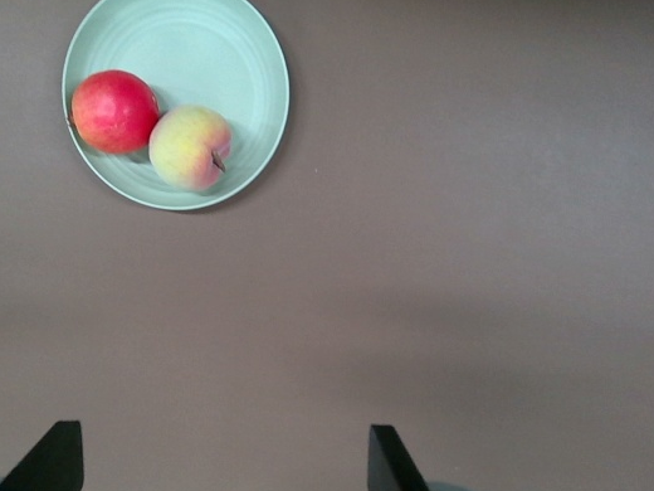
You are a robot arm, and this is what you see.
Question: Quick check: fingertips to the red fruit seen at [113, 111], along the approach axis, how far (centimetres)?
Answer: Depth-wise, along the approach, the red fruit seen at [113, 111] lies in front of the fingers by 29.7 cm.

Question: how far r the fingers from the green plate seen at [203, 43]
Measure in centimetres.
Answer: The straight-line distance between the gripper tips and the green plate seen at [203, 43] is 43.2 cm.

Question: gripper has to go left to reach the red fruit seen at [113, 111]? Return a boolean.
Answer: True

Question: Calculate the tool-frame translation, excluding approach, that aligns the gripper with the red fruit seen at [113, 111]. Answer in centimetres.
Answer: In the gripper frame, pointing the fingers straight at the red fruit seen at [113, 111] calls for a shift of 12.1 cm to the left and 15.9 cm up.

